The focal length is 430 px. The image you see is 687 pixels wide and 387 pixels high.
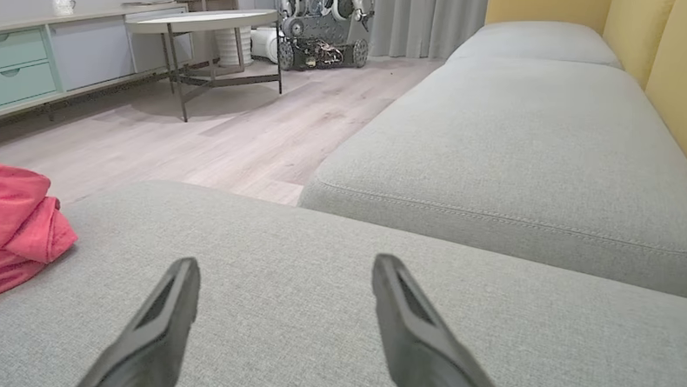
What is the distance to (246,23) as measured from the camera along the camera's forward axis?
212.0 centimetres

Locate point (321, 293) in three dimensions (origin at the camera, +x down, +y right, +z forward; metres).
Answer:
(0.082, -0.018, 0.344)

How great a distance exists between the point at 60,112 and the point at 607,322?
277.9cm

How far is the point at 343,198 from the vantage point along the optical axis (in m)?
0.65

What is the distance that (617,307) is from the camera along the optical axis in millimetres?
357

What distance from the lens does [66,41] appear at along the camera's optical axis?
2.04 metres

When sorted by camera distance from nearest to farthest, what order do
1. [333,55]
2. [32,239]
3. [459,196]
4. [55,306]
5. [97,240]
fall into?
[55,306]
[32,239]
[97,240]
[459,196]
[333,55]

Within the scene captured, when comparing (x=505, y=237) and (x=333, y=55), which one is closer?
(x=505, y=237)

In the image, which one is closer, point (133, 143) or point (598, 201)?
point (598, 201)

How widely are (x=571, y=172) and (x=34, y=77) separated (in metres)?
2.25

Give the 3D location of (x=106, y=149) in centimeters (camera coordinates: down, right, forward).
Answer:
(-20.1, -104.0, 178.4)

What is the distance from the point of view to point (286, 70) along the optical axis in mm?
3284

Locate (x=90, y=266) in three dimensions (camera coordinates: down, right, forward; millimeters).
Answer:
(69, -242, 376)

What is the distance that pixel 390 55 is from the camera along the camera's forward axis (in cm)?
380.9

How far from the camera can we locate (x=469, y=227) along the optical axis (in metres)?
0.58

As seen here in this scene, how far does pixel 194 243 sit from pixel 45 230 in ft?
0.46

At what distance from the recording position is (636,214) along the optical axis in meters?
0.56

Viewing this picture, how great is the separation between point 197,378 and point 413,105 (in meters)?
0.79

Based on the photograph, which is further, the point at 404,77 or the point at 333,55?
the point at 333,55

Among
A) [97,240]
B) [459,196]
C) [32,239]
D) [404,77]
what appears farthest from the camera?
[404,77]

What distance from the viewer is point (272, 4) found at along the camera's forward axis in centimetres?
397.2

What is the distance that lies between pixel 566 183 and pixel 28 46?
226.9cm

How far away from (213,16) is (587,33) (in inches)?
68.93
